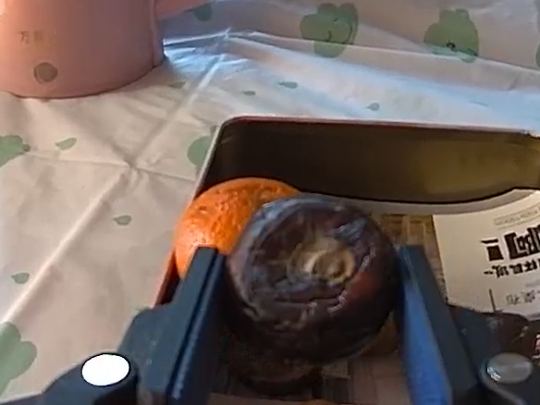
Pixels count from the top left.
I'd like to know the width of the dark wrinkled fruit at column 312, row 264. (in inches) 1.3in
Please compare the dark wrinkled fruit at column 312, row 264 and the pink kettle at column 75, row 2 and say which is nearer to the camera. The dark wrinkled fruit
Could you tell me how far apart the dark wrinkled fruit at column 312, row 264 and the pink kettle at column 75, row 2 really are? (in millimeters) 305mm
